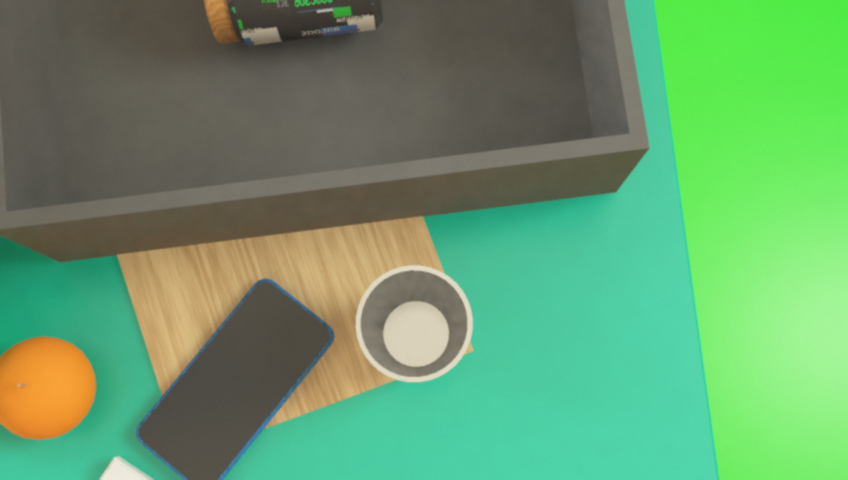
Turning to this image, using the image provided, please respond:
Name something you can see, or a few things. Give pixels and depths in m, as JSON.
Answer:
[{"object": "cup", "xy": [414, 323], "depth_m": 0.732}]

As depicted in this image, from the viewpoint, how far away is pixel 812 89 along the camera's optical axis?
1695 mm

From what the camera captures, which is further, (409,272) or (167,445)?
(167,445)

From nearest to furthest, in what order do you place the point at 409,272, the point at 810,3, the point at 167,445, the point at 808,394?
the point at 409,272 → the point at 167,445 → the point at 808,394 → the point at 810,3

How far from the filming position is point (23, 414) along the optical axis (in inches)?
26.46

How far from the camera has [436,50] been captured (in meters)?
0.771

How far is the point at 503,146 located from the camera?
0.758 m

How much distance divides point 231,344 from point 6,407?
149 millimetres

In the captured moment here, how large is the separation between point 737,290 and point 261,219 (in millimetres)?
1120

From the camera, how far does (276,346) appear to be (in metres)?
0.726

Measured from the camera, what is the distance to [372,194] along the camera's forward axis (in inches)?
26.14

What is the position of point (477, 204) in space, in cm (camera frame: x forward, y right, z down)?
(73.4, 3.7, -2.5)

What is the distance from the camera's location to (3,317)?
29.22 inches

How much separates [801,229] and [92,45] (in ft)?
4.007

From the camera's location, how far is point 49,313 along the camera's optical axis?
0.742 meters

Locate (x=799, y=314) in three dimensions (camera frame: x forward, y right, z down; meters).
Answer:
(1.630, 0.582, 0.115)

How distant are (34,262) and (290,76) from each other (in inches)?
8.90

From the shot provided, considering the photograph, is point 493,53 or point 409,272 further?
point 493,53
